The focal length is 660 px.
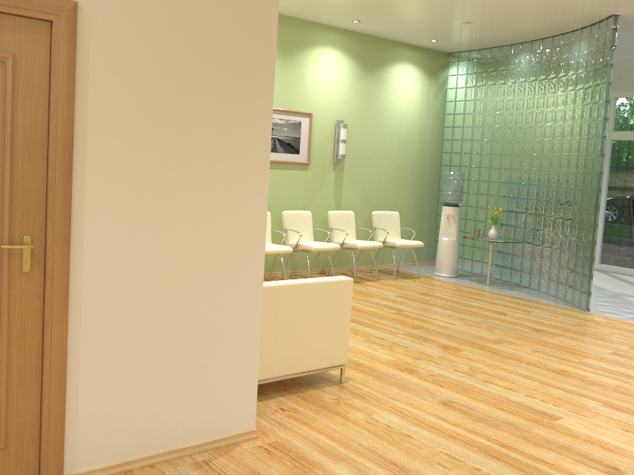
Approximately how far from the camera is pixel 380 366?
508 cm

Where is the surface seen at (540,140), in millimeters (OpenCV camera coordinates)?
(2975, -1292, 8829)

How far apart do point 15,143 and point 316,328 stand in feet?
7.61

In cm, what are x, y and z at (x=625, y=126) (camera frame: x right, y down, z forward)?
(507, -183, 1088)

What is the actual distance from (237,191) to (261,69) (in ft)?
2.10

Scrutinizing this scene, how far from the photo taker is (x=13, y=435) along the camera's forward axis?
2.83 m

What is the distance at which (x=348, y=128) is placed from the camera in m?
9.19

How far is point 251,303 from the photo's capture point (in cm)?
351

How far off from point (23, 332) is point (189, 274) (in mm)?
795

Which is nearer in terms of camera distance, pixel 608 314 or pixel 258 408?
pixel 258 408

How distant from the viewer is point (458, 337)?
6.12 meters

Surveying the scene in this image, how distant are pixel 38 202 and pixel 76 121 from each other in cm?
38

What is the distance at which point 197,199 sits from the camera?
323 centimetres

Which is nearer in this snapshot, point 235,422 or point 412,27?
point 235,422

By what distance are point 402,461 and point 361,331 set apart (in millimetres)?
2636

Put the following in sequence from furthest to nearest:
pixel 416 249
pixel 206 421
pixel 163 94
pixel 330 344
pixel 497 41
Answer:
pixel 416 249 → pixel 497 41 → pixel 330 344 → pixel 206 421 → pixel 163 94

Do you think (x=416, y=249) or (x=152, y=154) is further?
(x=416, y=249)

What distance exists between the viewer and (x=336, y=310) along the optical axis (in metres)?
4.48

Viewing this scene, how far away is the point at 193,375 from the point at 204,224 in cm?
76

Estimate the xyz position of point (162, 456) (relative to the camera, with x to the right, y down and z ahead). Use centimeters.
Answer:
(-76, 108, 328)

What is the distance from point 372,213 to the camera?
9.45 meters

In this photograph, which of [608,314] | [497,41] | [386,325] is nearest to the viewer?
[386,325]

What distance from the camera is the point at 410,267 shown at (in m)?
10.3
